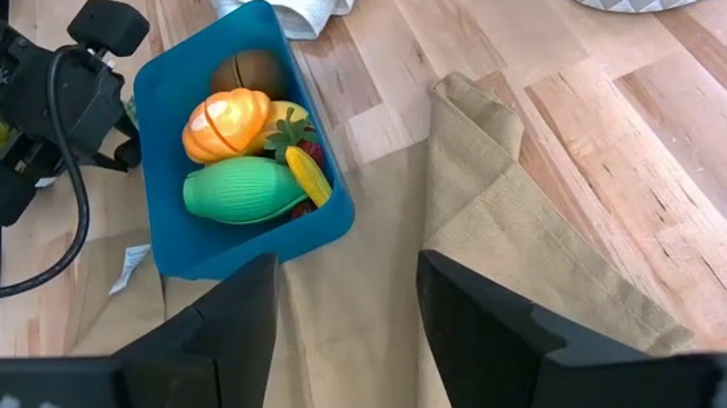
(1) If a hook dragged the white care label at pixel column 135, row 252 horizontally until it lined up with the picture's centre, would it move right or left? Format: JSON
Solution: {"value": "right"}
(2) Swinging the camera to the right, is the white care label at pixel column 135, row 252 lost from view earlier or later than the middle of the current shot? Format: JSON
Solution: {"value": "earlier"}
